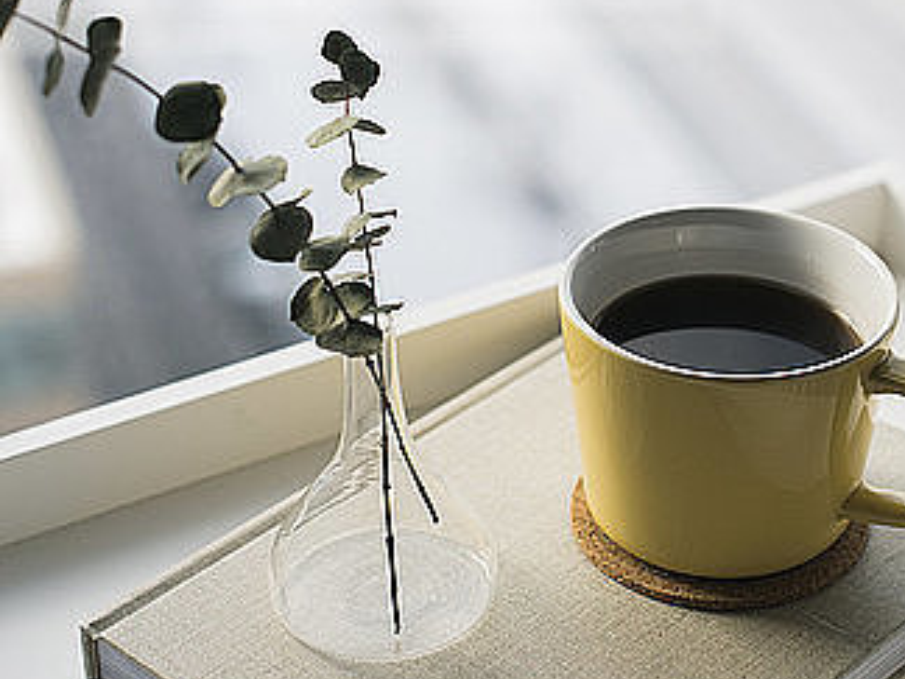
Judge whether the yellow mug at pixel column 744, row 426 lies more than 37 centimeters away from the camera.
yes
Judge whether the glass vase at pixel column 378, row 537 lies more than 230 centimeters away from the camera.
no
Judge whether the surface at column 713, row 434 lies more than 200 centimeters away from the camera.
no
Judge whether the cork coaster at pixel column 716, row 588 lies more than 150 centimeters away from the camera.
no
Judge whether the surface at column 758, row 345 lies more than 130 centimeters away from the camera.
no
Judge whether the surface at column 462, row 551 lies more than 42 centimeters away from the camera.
yes
